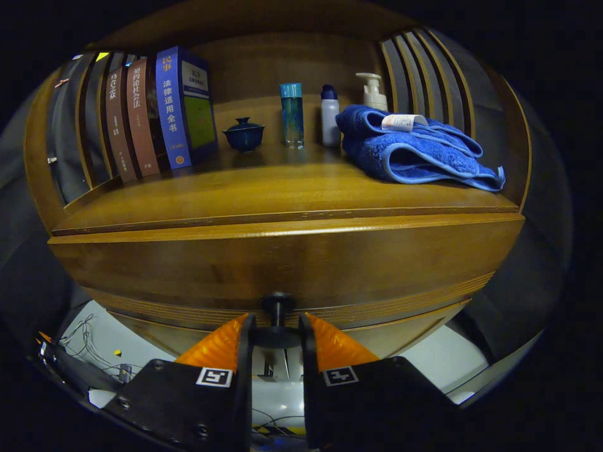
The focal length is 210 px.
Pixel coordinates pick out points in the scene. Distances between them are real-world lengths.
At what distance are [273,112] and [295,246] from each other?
45.6cm

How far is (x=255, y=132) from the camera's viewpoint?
348 millimetres

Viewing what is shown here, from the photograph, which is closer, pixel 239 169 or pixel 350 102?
pixel 239 169

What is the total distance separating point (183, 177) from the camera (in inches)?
7.79

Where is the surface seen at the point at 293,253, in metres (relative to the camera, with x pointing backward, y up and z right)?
(-0.114, -0.017, -0.005)

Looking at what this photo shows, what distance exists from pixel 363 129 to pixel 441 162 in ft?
0.262

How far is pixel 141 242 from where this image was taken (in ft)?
0.324

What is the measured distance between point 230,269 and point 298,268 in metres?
0.041

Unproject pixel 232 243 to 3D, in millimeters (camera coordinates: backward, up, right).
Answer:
(-106, -11, -37)

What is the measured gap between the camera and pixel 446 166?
0.461 feet

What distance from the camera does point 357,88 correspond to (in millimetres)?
386

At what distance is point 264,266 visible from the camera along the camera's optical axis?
0.118 metres

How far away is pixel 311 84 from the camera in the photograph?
38.1 centimetres

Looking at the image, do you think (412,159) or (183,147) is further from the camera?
(183,147)

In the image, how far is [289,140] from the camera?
0.389m

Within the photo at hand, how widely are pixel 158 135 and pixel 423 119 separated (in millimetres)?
354

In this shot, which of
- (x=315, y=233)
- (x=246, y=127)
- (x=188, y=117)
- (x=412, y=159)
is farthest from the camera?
(x=246, y=127)

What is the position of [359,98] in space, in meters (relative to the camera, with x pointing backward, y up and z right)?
(-0.402, 0.363, 0.155)

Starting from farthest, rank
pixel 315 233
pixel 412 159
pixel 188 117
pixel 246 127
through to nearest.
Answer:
pixel 246 127 → pixel 188 117 → pixel 412 159 → pixel 315 233

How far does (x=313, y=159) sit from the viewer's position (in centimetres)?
24.8

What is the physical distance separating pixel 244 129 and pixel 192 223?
308mm

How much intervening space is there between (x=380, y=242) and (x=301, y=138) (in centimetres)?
35.2

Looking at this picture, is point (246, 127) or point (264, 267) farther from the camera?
point (246, 127)
